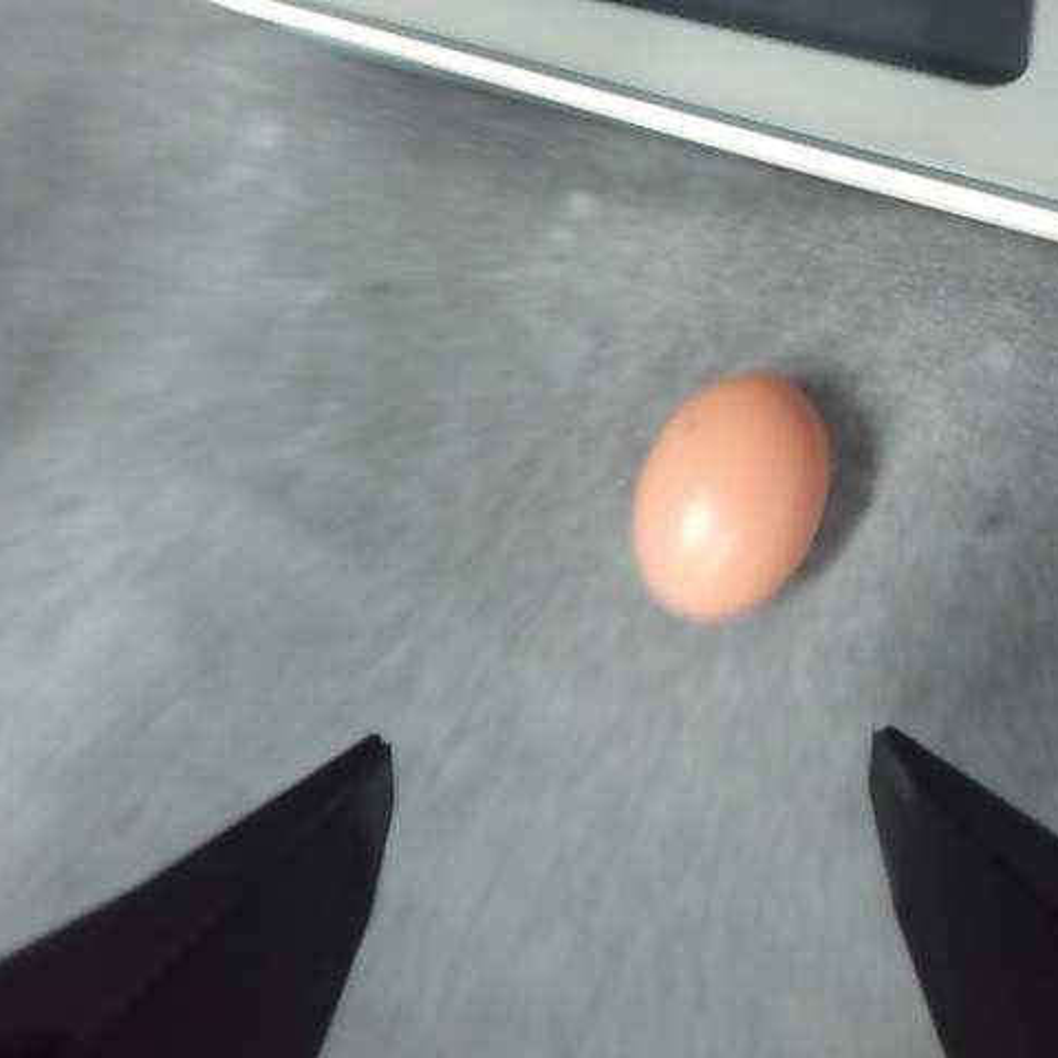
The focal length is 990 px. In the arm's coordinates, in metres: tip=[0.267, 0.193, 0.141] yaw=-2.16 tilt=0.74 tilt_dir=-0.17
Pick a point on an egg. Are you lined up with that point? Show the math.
Egg: pixel (732, 486)
Where the gripper would land, going straight down: (812, 796)
Error right in the picture ≈ -0.008 m
Error up in the picture ≈ 0.064 m
Picture right, in the arm's axes = (cos(yaw), sin(yaw)) = (cos(-2.16), sin(-2.16)) = (-0.556, -0.831)
Picture up, in the arm's axes = (-sin(yaw), cos(yaw)) = (0.831, -0.556)
Move = error right · picture right + error up · picture up = -0.008 · (-0.556, -0.831) + 0.064 · (0.831, -0.556) = (0.058, -0.029) m
Target = tip + move = (0.267, 0.193) + (0.058, -0.029) = (0.325, 0.164) m
Distance to move = √(0.058² + (-0.029)²) = 0.065 m
Lined up (within 0.02 m)? 0.065 ≥ 0.02, so no
